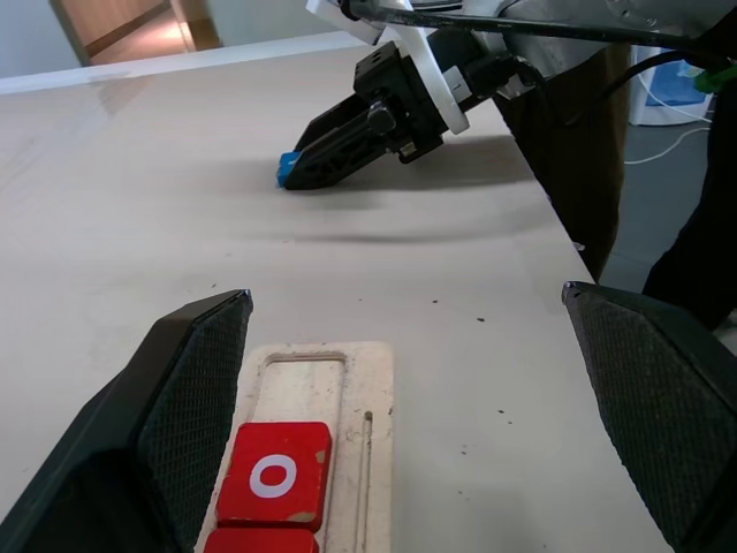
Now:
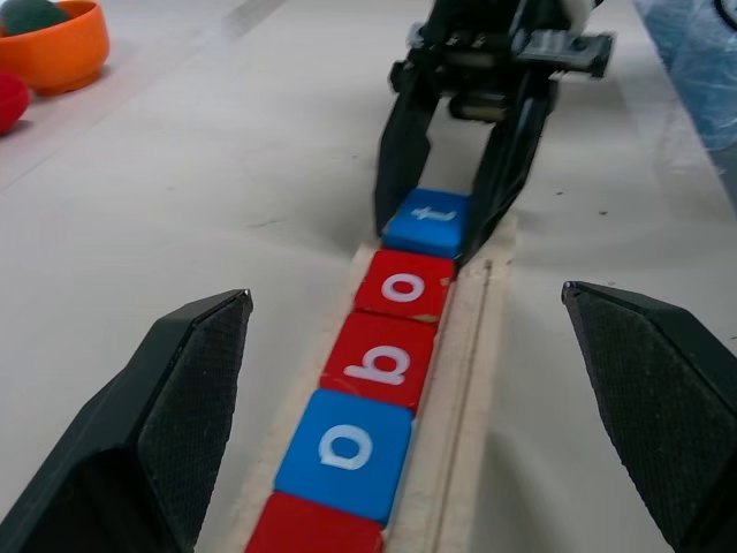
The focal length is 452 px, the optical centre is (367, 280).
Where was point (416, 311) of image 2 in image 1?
[290, 511]
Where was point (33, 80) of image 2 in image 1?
out of view
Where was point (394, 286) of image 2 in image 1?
[263, 475]
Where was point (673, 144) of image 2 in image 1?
[533, 225]
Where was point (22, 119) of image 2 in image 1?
out of view
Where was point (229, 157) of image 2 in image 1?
[73, 305]
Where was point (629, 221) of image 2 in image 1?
[507, 326]
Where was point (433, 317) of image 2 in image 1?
[311, 515]
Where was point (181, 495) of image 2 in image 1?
on the gripper
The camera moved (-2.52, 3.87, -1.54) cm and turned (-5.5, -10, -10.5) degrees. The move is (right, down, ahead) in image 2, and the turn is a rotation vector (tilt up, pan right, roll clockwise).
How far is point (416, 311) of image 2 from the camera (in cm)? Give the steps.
Same point in image 1: (290, 511)
Lens distortion: small
With the camera's turn undone = (290, 511) rotated by (5.5, 10, 10.5) degrees = (336, 445)
Shift in y = 445 - 311 = 134 px
Pixels from centre = 445 - 280 = 165 px
Depth = (focal length * move down - pixels from centre * move ahead) / shift = (452 * 3.87 - 165 * (-1.54)) / 134 = (1749.24 - (-254.1)) / 134 = 2003.34 / 134 = 15.0 cm
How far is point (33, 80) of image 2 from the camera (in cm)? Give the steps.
Same point in image 1: out of view, so can't triangulate
Estimated depth: about 36.5 cm
